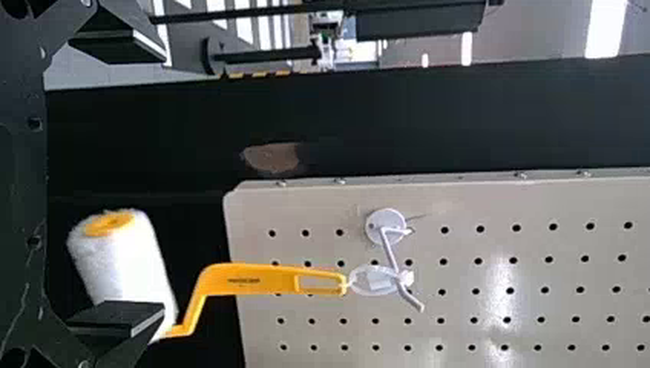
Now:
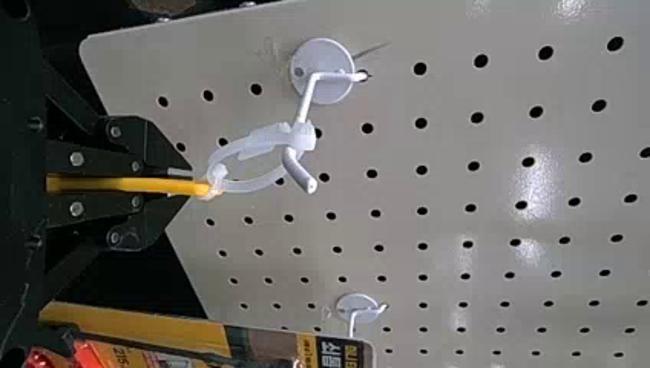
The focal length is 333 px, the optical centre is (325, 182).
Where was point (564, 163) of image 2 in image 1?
[532, 292]
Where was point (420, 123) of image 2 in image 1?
[443, 262]
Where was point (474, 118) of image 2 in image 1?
[476, 261]
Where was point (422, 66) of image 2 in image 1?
[446, 229]
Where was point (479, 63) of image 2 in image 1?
[479, 230]
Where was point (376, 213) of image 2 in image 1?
[408, 321]
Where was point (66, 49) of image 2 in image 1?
[211, 196]
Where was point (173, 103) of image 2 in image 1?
[279, 235]
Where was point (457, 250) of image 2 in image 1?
[464, 352]
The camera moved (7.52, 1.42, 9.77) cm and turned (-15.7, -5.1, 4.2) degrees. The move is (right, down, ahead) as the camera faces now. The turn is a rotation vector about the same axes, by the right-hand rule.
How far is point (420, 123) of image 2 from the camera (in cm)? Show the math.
Match in image 1: (443, 262)
Lens distortion: small
Corrected for the turn = (443, 262) rotated by (15.7, 5.1, -4.2) degrees = (477, 160)
Shift in x = 477 - 420 = 57 px
Pixels from centre = 477 - 325 = 152 px
Depth = (focal length * move right - pixels from centre * move ahead) / shift = (333 * 7.52 - 152 * 9.77) / 57 = (2504.16 - 1485.04) / 57 = 1019.12 / 57 = 17.9 cm
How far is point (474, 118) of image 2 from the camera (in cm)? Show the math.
Match in image 1: (476, 261)
Lens distortion: small
Corrected for the turn = (476, 261) rotated by (15.7, 5.1, -4.2) degrees = (512, 157)
Shift in y = 157 - 118 = 39 px
Pixels from centre = 157 - 182 = -25 px
Depth = (focal length * move down - pixels from centre * move ahead) / shift = (333 * 1.42 - (-25) * 9.77) / 39 = (472.86 - (-244.25)) / 39 = 717.11 / 39 = 18.4 cm
